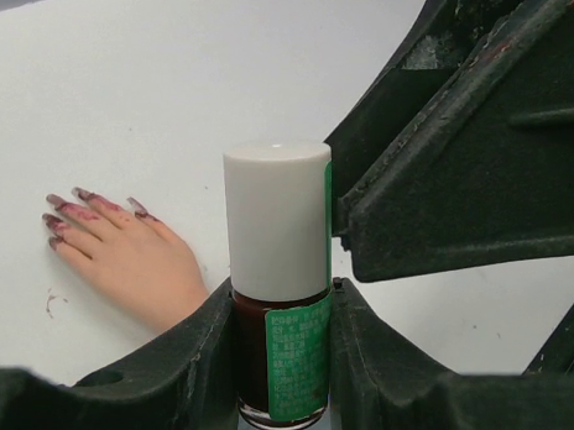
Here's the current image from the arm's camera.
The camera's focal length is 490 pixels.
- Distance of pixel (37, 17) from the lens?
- 24.3 in
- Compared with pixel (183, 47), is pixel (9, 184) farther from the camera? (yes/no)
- no
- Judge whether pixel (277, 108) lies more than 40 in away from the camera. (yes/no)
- no
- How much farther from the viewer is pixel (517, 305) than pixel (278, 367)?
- 14.4 in
